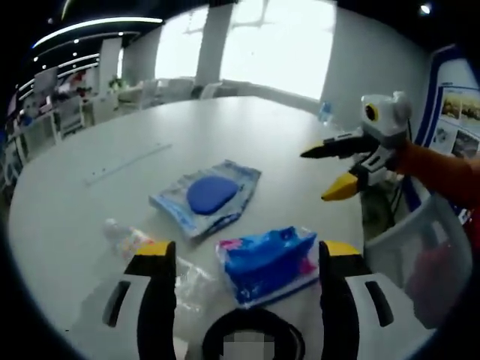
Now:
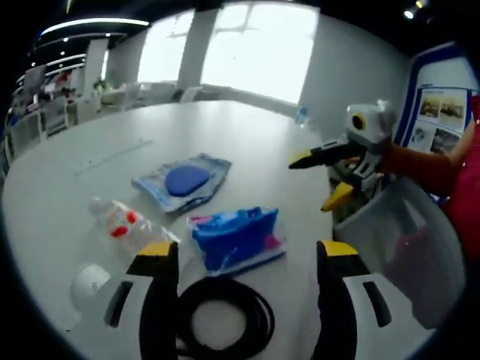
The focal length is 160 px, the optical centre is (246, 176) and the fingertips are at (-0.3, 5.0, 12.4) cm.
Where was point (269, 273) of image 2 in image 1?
[302, 300]
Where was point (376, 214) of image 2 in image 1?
[407, 235]
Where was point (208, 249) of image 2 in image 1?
[240, 282]
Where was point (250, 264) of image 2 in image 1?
[283, 293]
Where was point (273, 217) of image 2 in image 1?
[310, 243]
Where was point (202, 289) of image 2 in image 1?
[230, 320]
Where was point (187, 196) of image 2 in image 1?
[214, 214]
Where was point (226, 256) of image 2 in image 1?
[258, 286]
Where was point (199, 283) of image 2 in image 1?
[229, 314]
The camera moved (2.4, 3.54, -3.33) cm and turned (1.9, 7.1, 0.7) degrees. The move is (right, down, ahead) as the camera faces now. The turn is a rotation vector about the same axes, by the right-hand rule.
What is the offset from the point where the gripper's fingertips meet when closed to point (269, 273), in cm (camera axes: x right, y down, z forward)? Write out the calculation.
In image 1: (302, 300)
Lens distortion: too large to triangulate
Depth by eye ≈ 19.1 cm
Right of the camera ≈ 3.2 cm
Down from the camera ≈ 13.5 cm
Offset = (right, down, depth) − fingertips = (3.2, 13.5, 19.1) − (-0.3, 5.0, 12.4) = (3.5, 8.5, 6.7) cm
Between the fingers? no
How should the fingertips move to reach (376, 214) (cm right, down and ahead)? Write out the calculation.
In image 1: (407, 235)
Lens distortion: too large to triangulate
Depth by eye ≈ 21.6 cm
Right of the camera ≈ 24.0 cm
Down from the camera ≈ 7.1 cm
Offset = (right, down, depth) − fingertips = (24.0, 7.1, 21.6) − (-0.3, 5.0, 12.4) = (24.3, 2.1, 9.2) cm
Between the fingers? no
